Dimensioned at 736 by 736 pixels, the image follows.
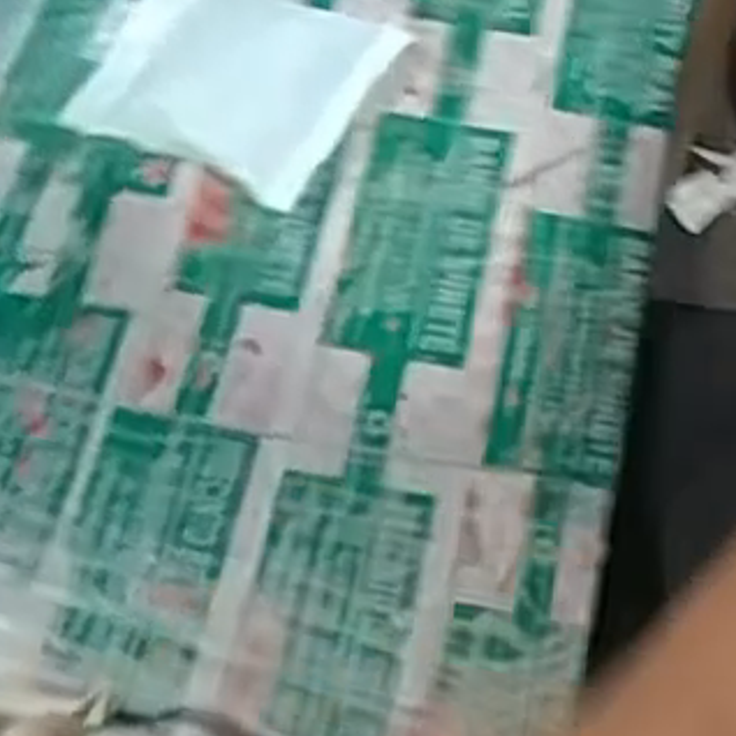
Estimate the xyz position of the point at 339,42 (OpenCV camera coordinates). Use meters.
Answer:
(-0.012, -0.134, 0.606)

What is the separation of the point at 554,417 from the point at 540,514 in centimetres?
3.8

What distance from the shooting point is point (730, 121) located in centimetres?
139.4

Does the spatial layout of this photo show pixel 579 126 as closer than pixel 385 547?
No

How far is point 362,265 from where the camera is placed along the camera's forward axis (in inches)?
22.18

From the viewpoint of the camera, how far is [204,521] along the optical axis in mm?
519

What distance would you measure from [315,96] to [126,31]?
86 millimetres

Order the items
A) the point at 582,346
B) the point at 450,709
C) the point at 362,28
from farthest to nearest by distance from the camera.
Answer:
the point at 362,28 > the point at 582,346 > the point at 450,709

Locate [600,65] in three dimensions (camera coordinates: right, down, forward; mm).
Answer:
(97, -126, 603)

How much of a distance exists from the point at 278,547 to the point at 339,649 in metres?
0.041

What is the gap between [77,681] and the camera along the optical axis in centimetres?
49.5

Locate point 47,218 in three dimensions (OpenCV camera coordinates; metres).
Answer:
(-0.123, -0.058, 0.579)

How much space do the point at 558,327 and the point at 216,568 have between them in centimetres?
15.1

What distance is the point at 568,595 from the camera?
19.76 inches

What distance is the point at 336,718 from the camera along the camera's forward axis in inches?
19.20

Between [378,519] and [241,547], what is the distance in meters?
0.047

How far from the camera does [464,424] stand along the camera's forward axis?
0.534 metres

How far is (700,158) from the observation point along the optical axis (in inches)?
54.90

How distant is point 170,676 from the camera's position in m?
0.497

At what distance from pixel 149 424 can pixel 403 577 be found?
0.353 ft

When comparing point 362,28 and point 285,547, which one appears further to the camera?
point 362,28

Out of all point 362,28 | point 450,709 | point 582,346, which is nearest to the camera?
point 450,709
